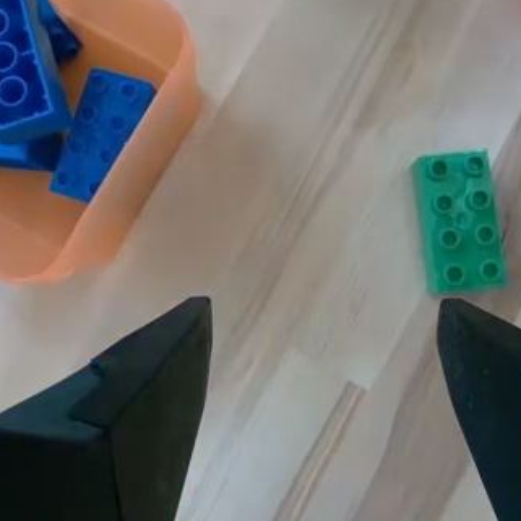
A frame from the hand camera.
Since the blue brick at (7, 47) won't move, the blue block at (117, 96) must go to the left in the image to meet it.
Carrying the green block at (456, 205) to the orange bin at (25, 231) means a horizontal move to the left in the frame.
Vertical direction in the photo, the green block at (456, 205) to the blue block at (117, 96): up.
